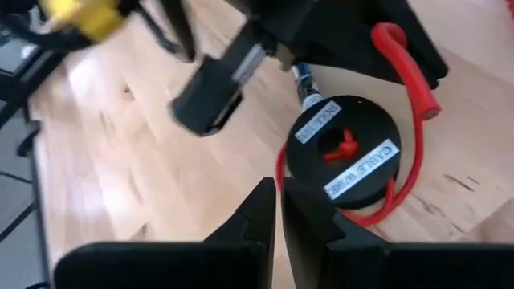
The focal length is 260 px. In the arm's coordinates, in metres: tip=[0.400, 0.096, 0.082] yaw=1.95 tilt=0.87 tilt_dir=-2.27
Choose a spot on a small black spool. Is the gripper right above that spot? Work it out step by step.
Small black spool: at (363, 117)
Going straight down, the gripper lands at: (333, 210)
Gap right in the image ≈ 0.030 m
Gap up in the image ≈ 0.049 m
Image right, in the arm's axes = (cos(yaw), sin(yaw)) = (cos(1.95), sin(1.95)) = (-0.370, 0.929)
Image up, in the arm's axes = (-sin(yaw), cos(yaw)) = (-0.929, -0.370)
Move = gap right · image right + gap up · image up = 0.030 · (-0.370, 0.929) + 0.049 · (-0.929, -0.370) = (-0.057, 0.010) m
Target = tip + move = (0.400, 0.096) + (-0.057, 0.010) = (0.343, 0.106) m
Distance to move = √((-0.057)² + 0.010²) = 0.058 m
Lined up (within 0.02 m)? 0.058 ≥ 0.02, so no
